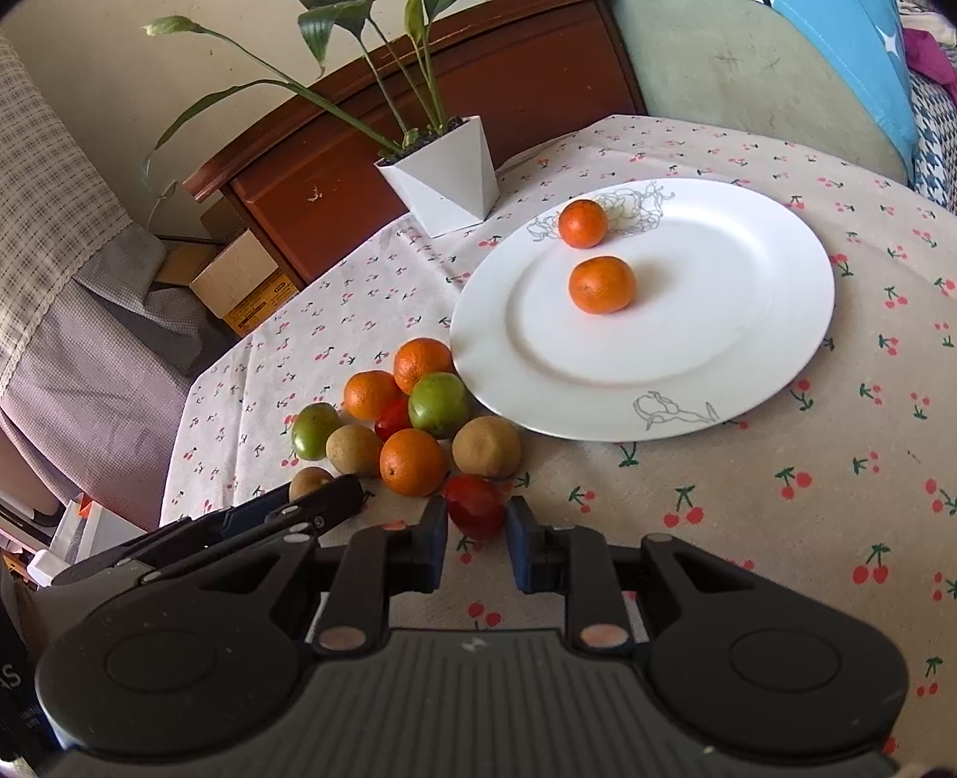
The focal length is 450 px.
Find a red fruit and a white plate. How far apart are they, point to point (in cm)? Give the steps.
Red fruit: pixel (476, 506), depth ≈ 13.9 cm
White plate: pixel (747, 335), depth ≈ 16.0 cm
Gap in the image plane ≈ 12.9 cm
Depth gap = 16.0 - 13.9 = 2.1 cm
Total distance = √(gap in the image plane² + depth gap²) = √(12.9² + 2.1²) = 13.1 cm
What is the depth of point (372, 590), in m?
0.069
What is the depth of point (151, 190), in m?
0.594
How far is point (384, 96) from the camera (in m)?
0.335
